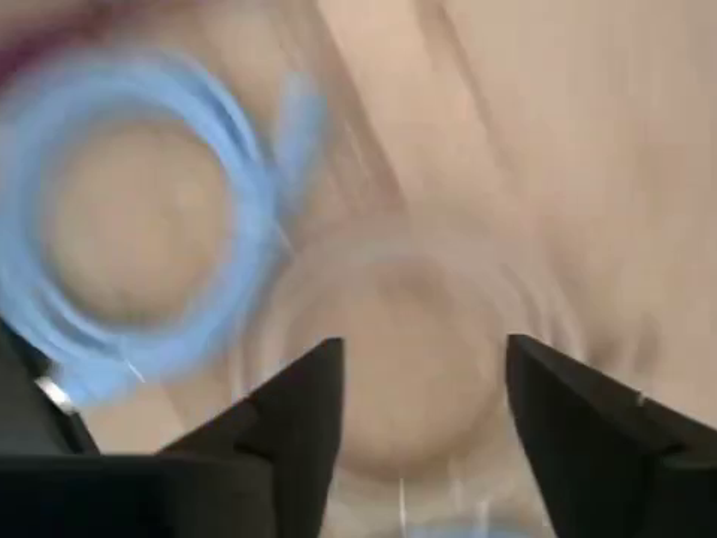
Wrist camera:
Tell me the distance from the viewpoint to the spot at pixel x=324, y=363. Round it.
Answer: 9 centimeters.
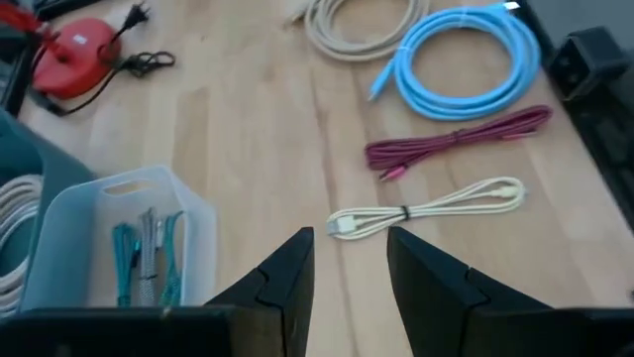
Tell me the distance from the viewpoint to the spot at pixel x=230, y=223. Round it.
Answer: 34 centimeters.
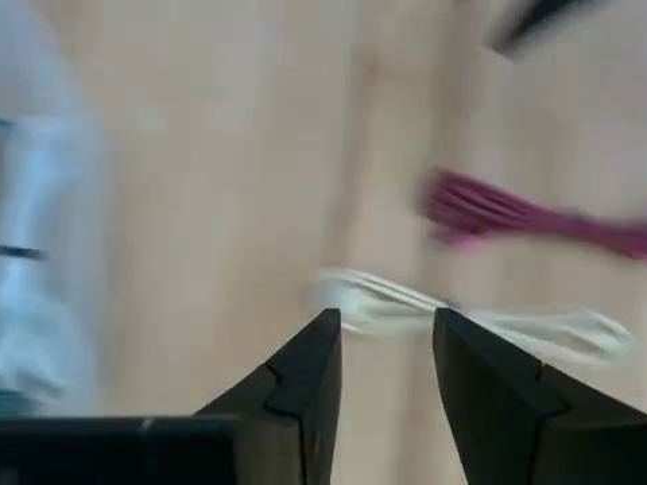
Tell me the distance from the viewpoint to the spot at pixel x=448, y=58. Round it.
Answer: 25 centimeters.
